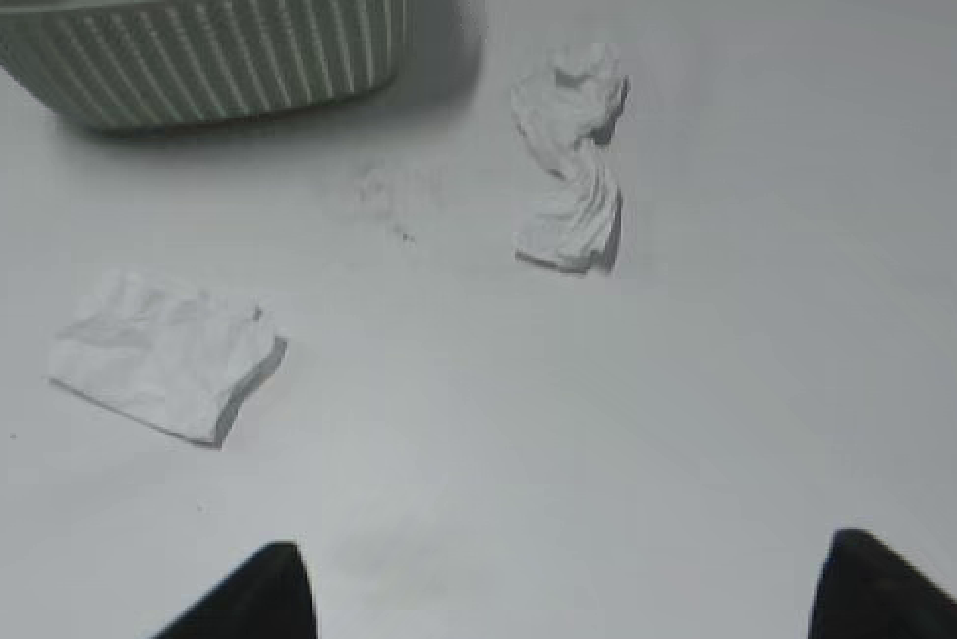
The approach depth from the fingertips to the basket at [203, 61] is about 35.8 centimetres.
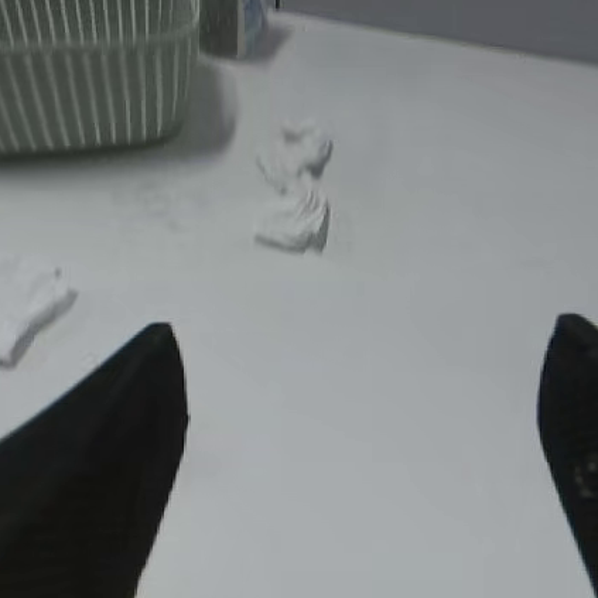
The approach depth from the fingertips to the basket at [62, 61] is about 34.3 centimetres.
